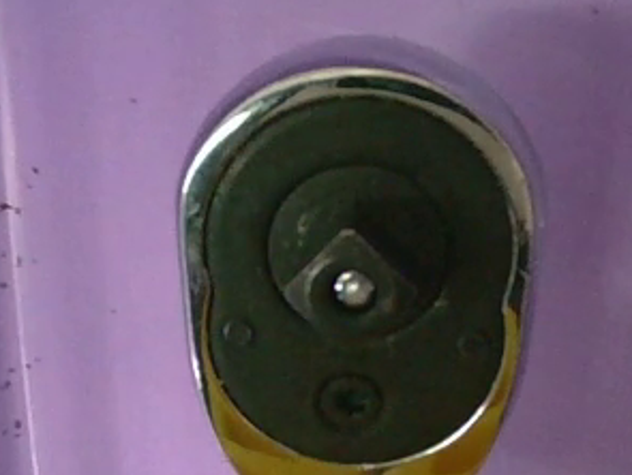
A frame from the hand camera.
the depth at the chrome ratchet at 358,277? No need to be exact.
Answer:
3 in.
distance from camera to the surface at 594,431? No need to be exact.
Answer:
Depth: 4 in.
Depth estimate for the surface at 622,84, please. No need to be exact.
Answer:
Around 4 in.
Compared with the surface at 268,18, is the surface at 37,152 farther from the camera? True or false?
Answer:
true
